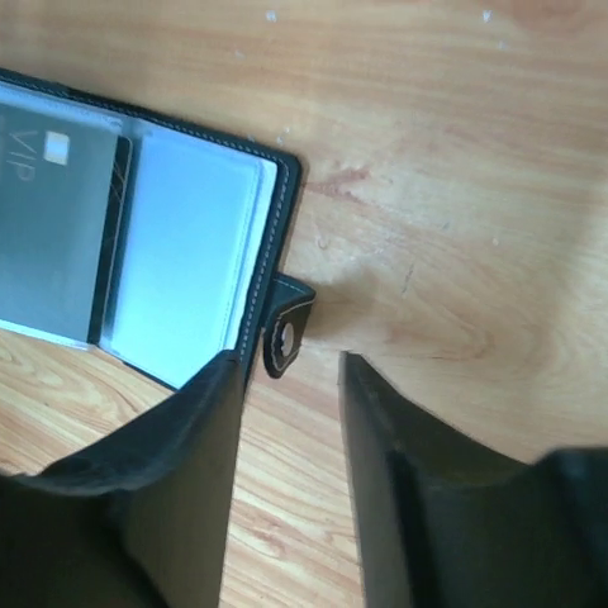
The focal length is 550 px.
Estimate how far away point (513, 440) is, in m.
0.168
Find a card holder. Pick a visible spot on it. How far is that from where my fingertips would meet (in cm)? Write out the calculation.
Where the fingertips would meet: pixel (272, 367), depth ≈ 14.9 cm
Card holder: pixel (108, 212), depth ≈ 20.8 cm
Ahead = object depth - fingertip depth = 20.8 - 14.9 = 5.9 cm
Right of the fingertips ≈ -6.5 cm
Down from the fingertips ≈ -5.2 cm
Total distance = √(ahead² + right² + down²) = √(5.9² + (-6.5)² + (-5.2)²) = 10.2 cm
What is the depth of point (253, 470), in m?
0.217
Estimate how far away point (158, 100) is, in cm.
20.5
